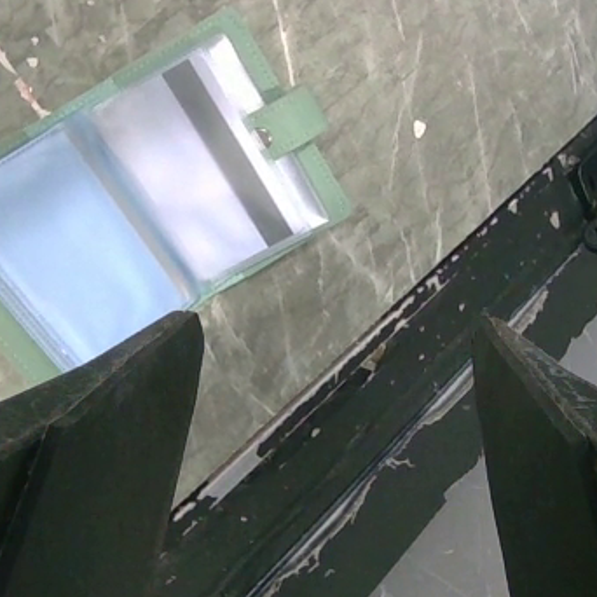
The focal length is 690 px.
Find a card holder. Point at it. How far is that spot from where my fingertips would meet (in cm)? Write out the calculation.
Where the fingertips would meet: at (368, 331), depth ≈ 14.9 cm
Card holder: at (168, 184), depth ≈ 28.7 cm
Ahead = object depth − fingertip depth = 28.7 − 14.9 = 13.8 cm
Right of the fingertips ≈ -8.3 cm
Down from the fingertips ≈ -4.5 cm
Total distance = √(ahead² + right² + down²) = √(13.8² + (-8.3)² + (-4.5)²) = 16.7 cm
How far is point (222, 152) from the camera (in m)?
0.29
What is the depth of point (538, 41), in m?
0.45
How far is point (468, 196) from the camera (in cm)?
41.5
